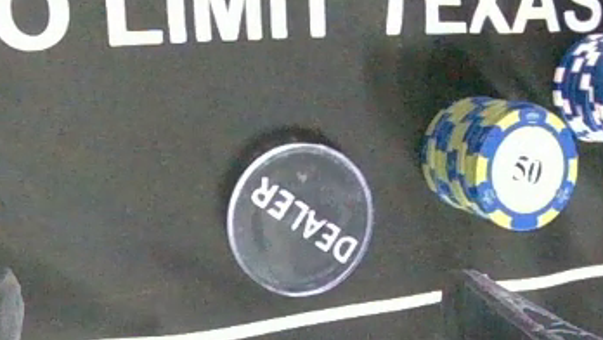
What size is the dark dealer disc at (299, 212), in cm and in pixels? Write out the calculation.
Physical size: about 5.1 cm
Opposite edges: (299, 143), (299, 295)
Apparent size = 295 - 143 = 152 px
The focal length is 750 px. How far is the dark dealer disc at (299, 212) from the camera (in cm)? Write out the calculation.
Depth = focal length * physical size / apparent size = 750 * 5.1 / 152 = 25.2 cm
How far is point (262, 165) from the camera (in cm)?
24.1
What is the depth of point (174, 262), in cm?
23.8
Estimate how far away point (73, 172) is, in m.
0.224
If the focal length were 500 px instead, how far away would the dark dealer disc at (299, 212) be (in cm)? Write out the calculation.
Depth = focal length * physical size / apparent size = 500 * 5.1 / 152 = 16.8 cm
